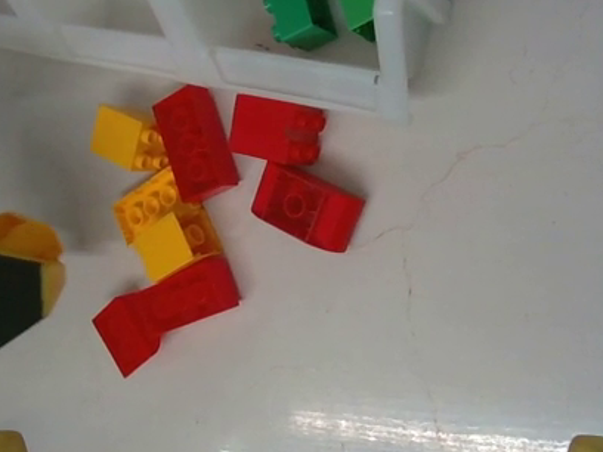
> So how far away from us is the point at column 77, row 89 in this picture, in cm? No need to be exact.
42 cm or so.
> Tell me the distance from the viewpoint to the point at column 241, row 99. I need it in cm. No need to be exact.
Estimated at 32 cm.
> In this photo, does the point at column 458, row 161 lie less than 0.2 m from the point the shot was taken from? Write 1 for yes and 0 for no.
0
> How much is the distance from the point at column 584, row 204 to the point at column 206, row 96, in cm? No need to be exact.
Close to 22 cm.
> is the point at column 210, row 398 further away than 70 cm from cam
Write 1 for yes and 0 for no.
0
